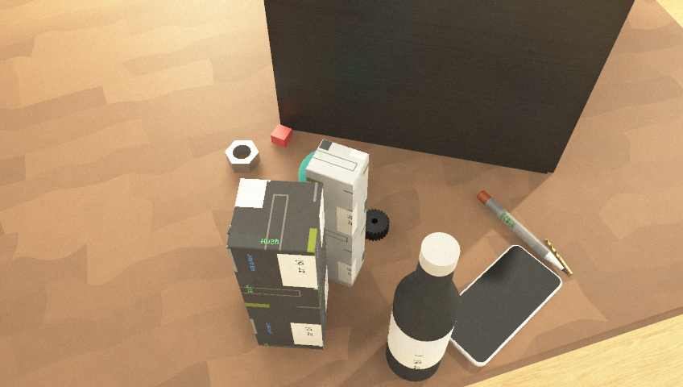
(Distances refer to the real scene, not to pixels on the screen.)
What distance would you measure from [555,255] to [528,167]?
0.421 ft

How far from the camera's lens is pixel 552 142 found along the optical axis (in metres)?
0.743

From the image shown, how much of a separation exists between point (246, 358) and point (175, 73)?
0.460 metres

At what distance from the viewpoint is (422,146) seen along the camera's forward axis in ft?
2.640

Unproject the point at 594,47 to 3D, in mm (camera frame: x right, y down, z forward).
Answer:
(259, -149, 618)

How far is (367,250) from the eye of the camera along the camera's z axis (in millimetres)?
729

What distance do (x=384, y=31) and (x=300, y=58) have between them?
0.379 ft

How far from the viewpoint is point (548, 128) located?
725 millimetres

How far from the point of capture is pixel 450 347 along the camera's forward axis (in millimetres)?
660

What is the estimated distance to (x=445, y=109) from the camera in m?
0.738

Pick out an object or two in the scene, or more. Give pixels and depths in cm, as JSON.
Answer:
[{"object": "box", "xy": [342, 206], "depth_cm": 56.7}, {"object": "block", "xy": [281, 135], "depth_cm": 81.2}, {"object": "gear", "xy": [376, 225], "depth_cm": 72.8}, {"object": "nut", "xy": [241, 150], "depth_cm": 80.7}]

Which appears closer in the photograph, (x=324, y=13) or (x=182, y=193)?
(x=324, y=13)

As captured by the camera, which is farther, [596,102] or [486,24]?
[596,102]

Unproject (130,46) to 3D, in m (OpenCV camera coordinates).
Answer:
(-0.328, -0.229, 0.939)

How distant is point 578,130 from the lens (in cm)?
83.5

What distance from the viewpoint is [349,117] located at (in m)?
0.791

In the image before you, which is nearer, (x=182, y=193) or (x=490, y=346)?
(x=490, y=346)

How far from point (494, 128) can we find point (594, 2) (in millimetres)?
205
